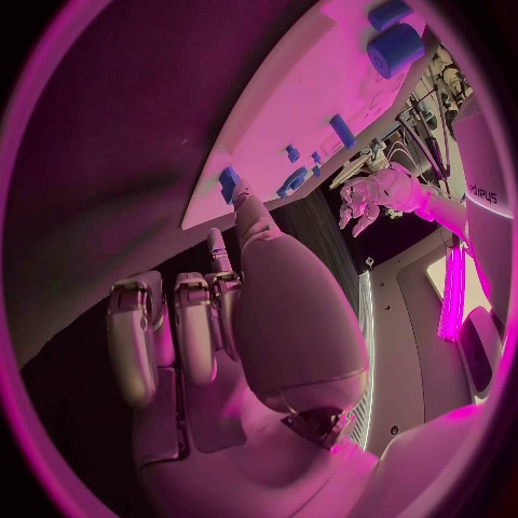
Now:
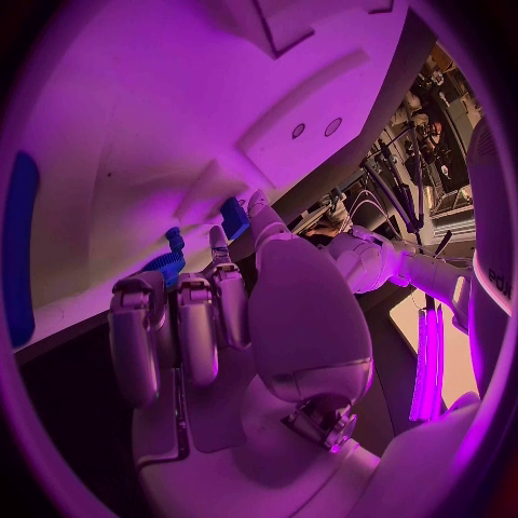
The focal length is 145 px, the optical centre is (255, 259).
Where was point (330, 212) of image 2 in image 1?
[371, 160]
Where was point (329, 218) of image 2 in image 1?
[370, 167]
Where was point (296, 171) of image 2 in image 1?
[356, 131]
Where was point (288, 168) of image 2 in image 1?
[354, 130]
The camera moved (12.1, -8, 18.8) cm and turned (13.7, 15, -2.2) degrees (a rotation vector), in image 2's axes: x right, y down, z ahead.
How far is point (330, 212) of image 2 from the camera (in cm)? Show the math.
In image 1: (371, 160)
Lens distortion: too large to triangulate
Depth by eye ≈ 140.6 cm
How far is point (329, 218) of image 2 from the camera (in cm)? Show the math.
In image 1: (370, 167)
Lens distortion: too large to triangulate
Depth by eye ≈ 150.7 cm
